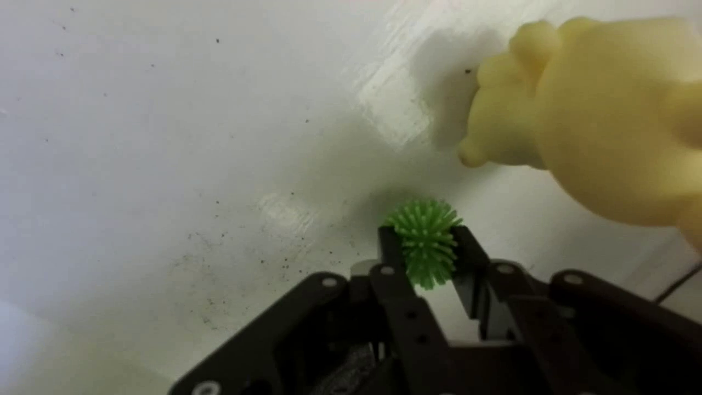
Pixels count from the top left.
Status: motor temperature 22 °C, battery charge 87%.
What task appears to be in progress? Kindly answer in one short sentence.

The gripper appears to be grasping or holding a small green spiky object.

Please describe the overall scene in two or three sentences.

A black gripper extends from the bottom of the view over a pale, glossy surface scattered with small dark specks. A green, spiky object is positioned between its jaws. A smooth, pale yellow figure with rounded features is partly visible at the upper right.

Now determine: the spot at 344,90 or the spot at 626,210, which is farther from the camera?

My answer is the spot at 344,90.

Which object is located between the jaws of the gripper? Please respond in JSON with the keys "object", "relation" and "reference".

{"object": "green spiky object", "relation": "between", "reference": "black gripper jaws"}

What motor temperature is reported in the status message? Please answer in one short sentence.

The reported motor temperature is 22 °C.

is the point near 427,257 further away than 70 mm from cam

yep

